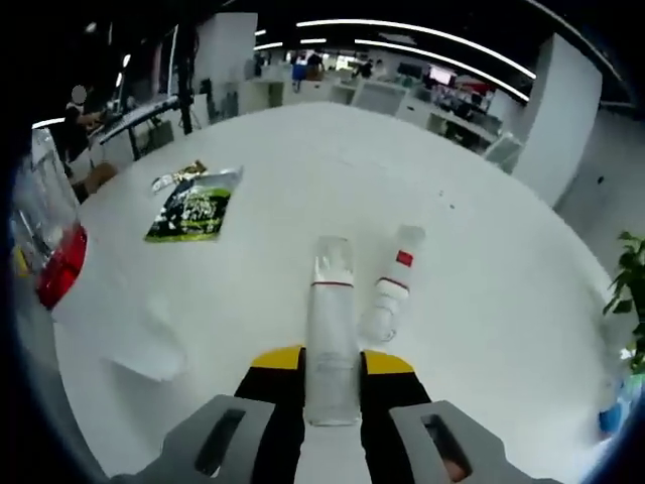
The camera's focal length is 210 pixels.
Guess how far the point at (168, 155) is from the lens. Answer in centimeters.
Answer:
36 cm.
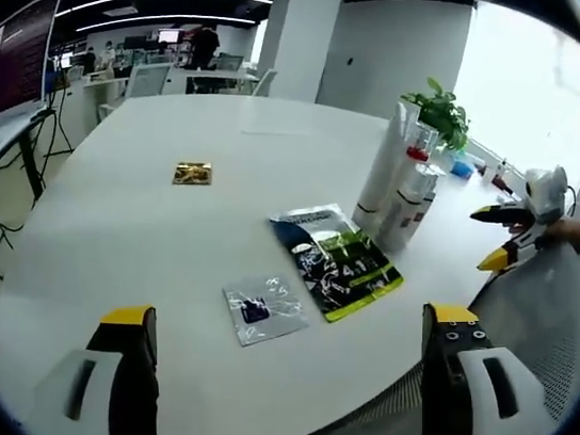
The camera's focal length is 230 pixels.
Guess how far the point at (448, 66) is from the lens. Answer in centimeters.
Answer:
164 cm.
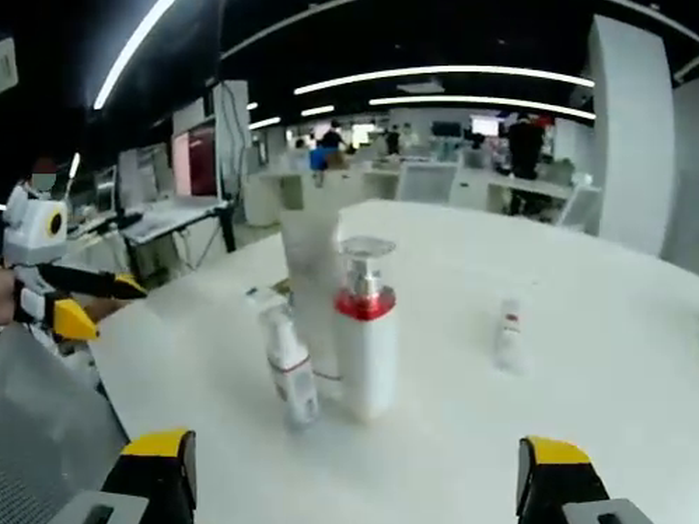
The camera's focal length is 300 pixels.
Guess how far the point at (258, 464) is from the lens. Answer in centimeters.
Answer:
21 cm.
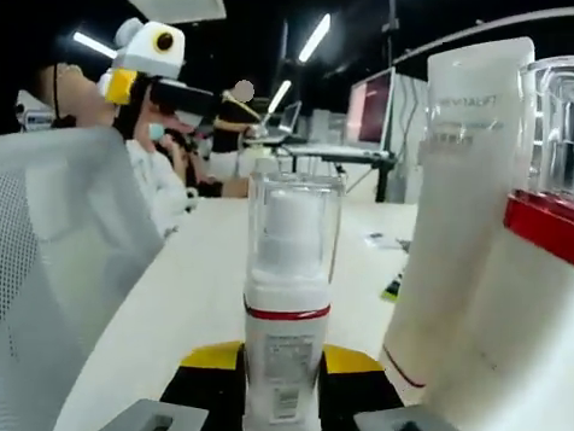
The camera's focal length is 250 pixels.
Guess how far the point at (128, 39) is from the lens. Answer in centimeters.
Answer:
19 cm.
